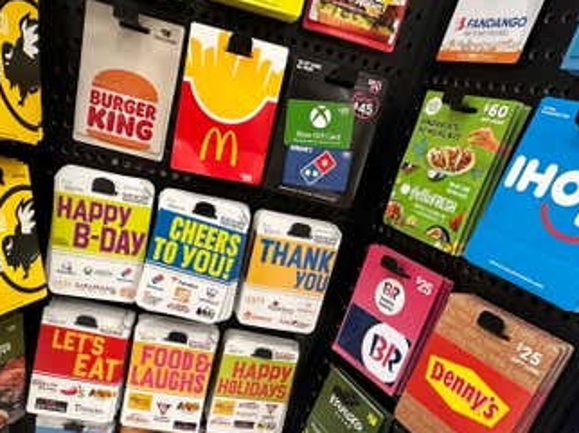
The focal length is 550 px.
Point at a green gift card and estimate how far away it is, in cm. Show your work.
Location: (452, 167)
Edges: (414, 236), (491, 99)
Apparent size = √((491 − 414)² + (236 − 99)²) = 157 px
True size ≈ 12.0 cm
Distance = focal length × true size ÷ apparent size = 550 × 12.0 ÷ 157 = 42.0 cm
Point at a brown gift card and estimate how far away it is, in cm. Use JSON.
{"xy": [479, 385], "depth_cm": 38.3}
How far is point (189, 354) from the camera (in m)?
0.519
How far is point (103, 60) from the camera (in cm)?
44.5
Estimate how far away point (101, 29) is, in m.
0.438
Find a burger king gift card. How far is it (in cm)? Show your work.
Location: (126, 81)
Edges: (124, 151), (128, 13)
Apparent size = √((128 − 124)² + (151 − 13)²) = 138 px
True size ≈ 11.3 cm
Distance = focal length × true size ÷ apparent size = 550 × 11.3 ÷ 138 = 45.0 cm
